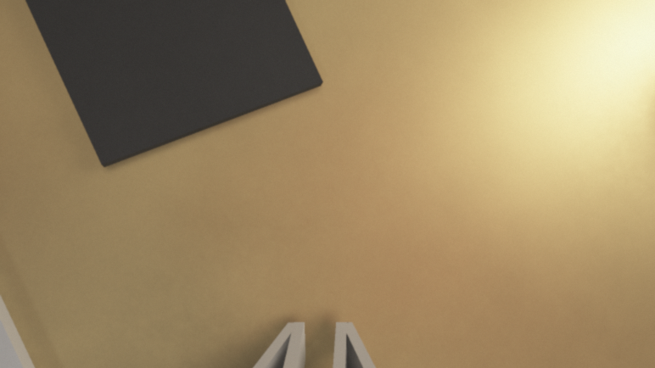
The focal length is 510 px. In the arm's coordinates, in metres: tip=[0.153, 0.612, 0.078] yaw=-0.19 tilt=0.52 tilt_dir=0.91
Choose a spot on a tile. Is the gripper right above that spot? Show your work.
Tile: pixel (170, 65)
Where the gripper would land: (316, 337)
Error right in the image ≈ -0.047 m
Error up in the image ≈ 0.084 m
Image right, in the arm's axes = (cos(yaw), sin(yaw)) = (cos(-0.19), sin(-0.19)) = (0.982, -0.189)
Image up, in the arm's axes = (-sin(yaw), cos(yaw)) = (0.189, 0.982)
Move = error right * image right + error up * image up = -0.047 * (0.982, -0.189) + 0.084 * (0.189, 0.982) = (-0.030, 0.091) m
Goal = tip + move = (0.153, 0.612) + (-0.030, 0.091) = (0.123, 0.703) m
Length of the move = sqrt((-0.030)^2 + 0.091^2) = 0.096 m
Lined up (within 0.02 m)? 0.096 >= 0.02, so no
